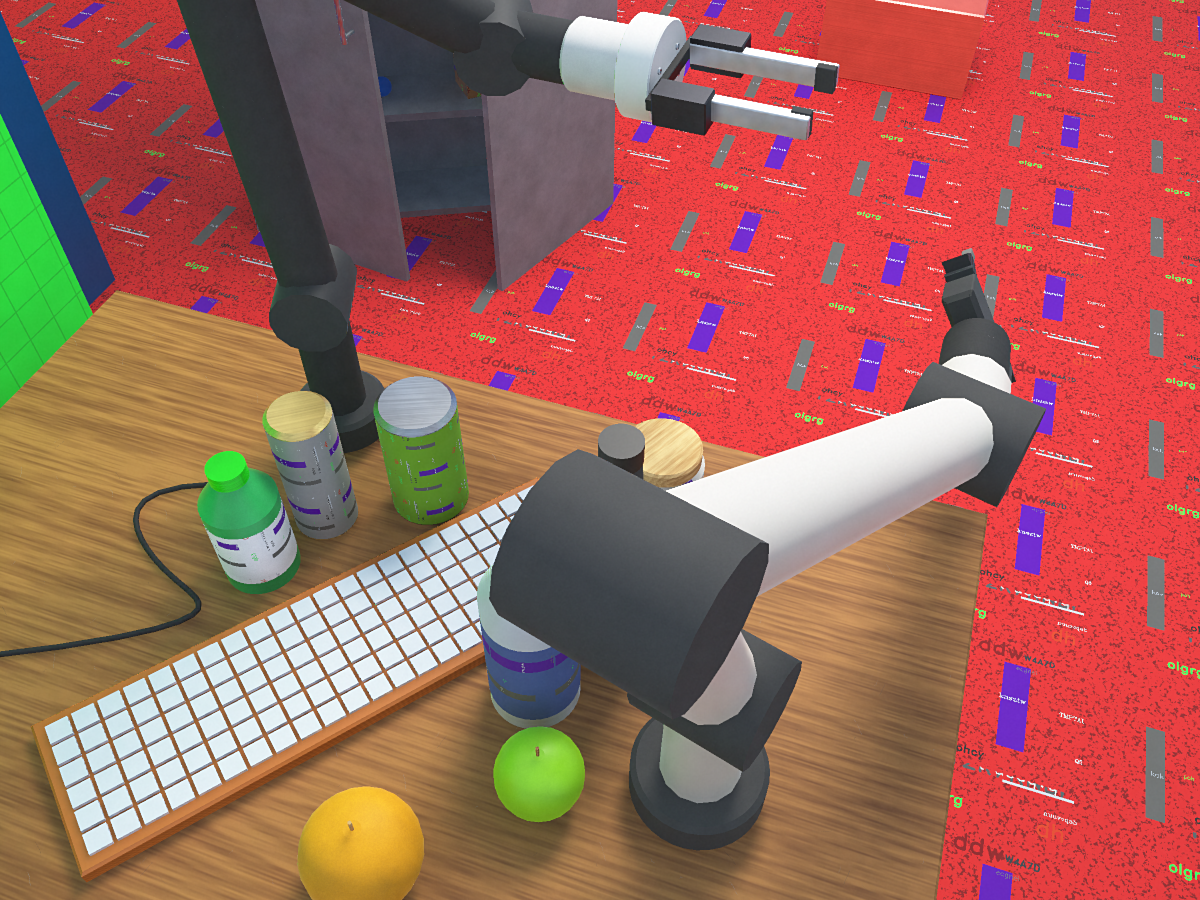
[INFO] d(the can near (422, 449), the spot at (1045, 719)): 129.1 cm
[INFO] the bottle near (247, 525) depth value: 81.1 cm
[INFO] distance from the bottle near (247, 525) to the spot at (530, 219): 163.2 cm
[INFO] true distance the spot at (551, 799) to the spot at (284, 271): 44.6 cm
[INFO] closest between the spot at (284, 271) and the spot at (551, 799): the spot at (551, 799)
[INFO] the can near (422, 449) z-depth: 84.4 cm
[INFO] closer to viewer the spot at (530, 219) vs the spot at (998, 118): the spot at (530, 219)
[INFO] Distance (the spot at (998, 118), the spot at (278, 169)): 256.2 cm
